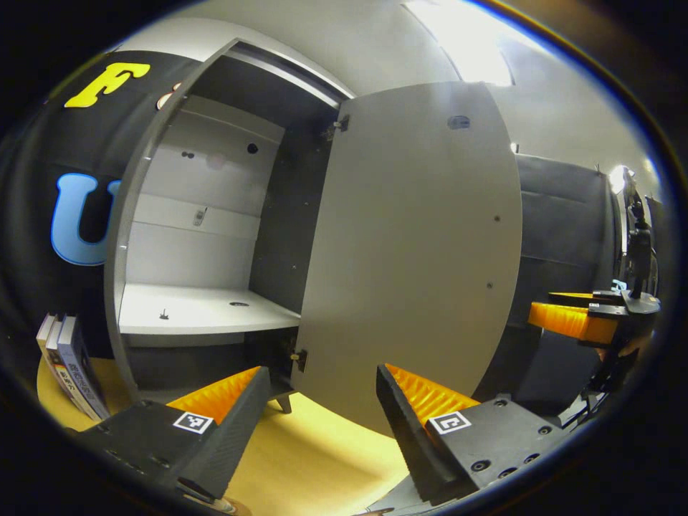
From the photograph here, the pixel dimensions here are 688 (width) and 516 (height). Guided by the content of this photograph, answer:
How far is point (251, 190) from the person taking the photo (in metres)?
0.606

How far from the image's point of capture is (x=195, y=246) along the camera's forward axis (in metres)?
0.498

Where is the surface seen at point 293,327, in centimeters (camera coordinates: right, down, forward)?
(-10.7, 17.2, 46.6)

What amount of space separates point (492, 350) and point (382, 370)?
0.213m

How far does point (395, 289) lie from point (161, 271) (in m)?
0.539

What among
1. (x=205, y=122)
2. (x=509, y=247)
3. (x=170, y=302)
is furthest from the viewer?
(x=205, y=122)

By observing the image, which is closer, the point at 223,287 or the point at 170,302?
the point at 170,302

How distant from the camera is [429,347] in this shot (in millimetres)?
295

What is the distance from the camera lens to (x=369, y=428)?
315 mm

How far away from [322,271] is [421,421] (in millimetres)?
376

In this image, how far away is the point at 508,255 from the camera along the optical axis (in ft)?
0.808

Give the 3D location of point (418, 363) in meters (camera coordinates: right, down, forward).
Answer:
(0.117, 0.179, 0.299)

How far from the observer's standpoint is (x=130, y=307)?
0.251m

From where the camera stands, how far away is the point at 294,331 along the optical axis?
0.463 metres

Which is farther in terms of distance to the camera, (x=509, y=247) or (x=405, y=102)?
(x=405, y=102)

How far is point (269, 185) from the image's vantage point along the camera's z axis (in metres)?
0.636

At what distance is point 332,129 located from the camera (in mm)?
477

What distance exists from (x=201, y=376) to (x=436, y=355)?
1.598 feet

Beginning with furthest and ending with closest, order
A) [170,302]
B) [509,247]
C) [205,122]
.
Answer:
1. [205,122]
2. [170,302]
3. [509,247]

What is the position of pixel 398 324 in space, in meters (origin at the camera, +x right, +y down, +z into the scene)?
(0.084, 0.114, 0.330)

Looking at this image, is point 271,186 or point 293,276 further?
point 271,186

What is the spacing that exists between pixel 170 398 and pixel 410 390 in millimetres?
459

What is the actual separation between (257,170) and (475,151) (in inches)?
22.82
